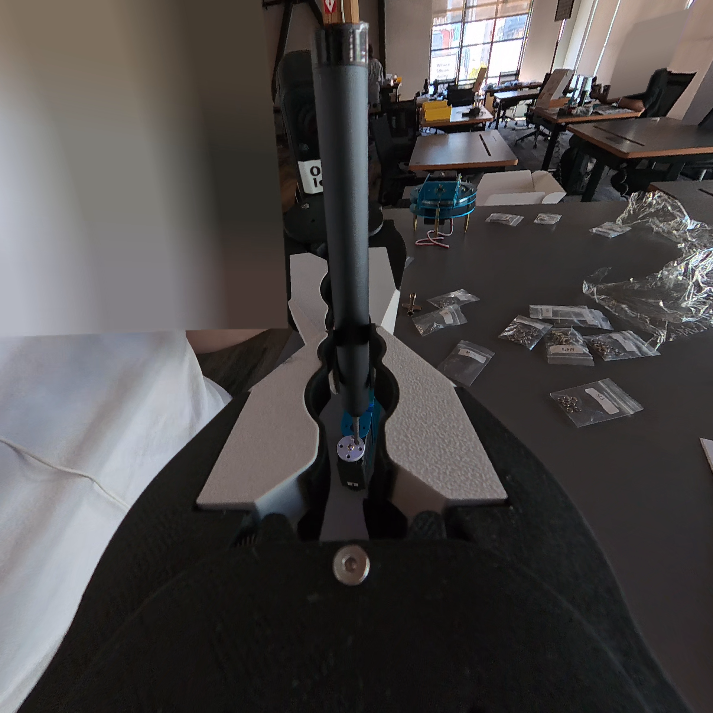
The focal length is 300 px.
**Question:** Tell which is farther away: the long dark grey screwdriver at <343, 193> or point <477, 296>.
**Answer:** point <477, 296>

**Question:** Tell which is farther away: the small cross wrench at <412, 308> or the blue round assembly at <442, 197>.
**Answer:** the blue round assembly

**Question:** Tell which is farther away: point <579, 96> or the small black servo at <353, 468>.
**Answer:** point <579, 96>

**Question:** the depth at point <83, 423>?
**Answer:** 21.0 cm

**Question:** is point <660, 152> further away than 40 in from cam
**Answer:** yes

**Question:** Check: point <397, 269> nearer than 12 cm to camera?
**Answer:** no

